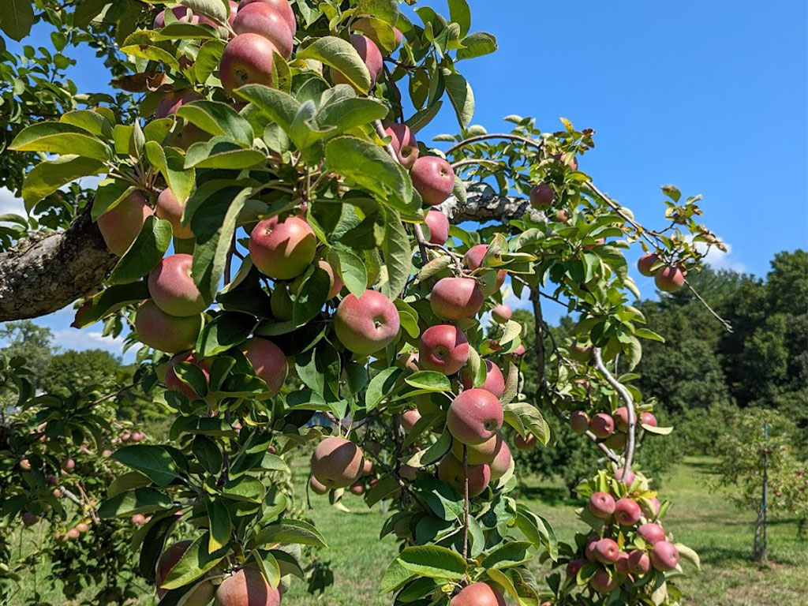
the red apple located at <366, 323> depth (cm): 87.2
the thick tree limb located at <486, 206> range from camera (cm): 175.0
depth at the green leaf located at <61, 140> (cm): 83.1
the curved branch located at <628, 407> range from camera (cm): 156.4
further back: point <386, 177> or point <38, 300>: point <38, 300>
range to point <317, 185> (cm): 84.9
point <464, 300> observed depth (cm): 96.0
